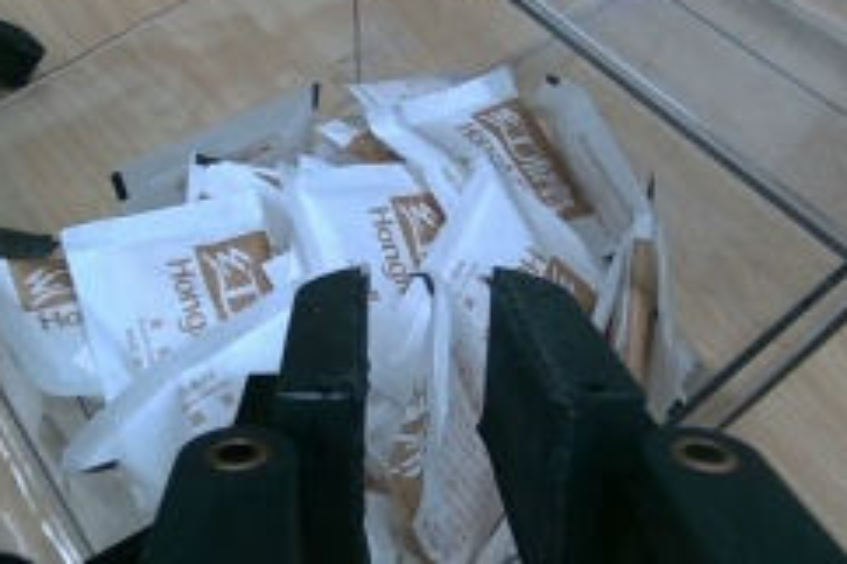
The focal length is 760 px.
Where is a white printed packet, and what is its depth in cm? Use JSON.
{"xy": [169, 260], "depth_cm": 18.8}
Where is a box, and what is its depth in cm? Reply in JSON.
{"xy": [824, 29], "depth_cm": 31.0}
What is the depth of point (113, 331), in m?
0.18
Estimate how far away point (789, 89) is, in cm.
15.6
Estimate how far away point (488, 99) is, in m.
0.23
